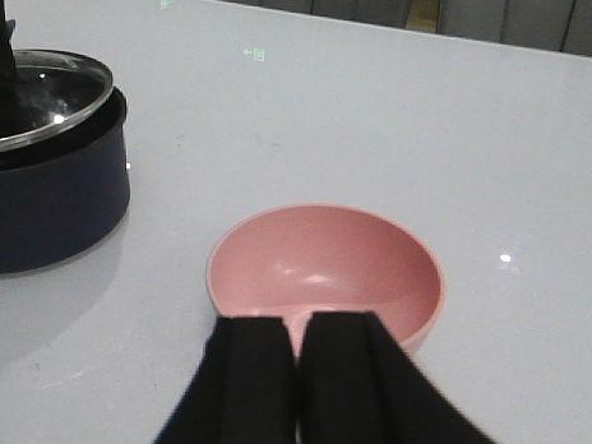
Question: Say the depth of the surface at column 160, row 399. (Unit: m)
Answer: 0.353 meters

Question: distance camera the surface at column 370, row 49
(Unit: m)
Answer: 0.816 meters

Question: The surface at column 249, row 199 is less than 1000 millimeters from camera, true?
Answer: Yes

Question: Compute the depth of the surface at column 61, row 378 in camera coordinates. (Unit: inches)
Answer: 14.3 inches

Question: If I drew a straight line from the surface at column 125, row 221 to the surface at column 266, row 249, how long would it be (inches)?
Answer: 5.5 inches

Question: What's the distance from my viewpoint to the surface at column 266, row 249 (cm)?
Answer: 40.0 centimeters

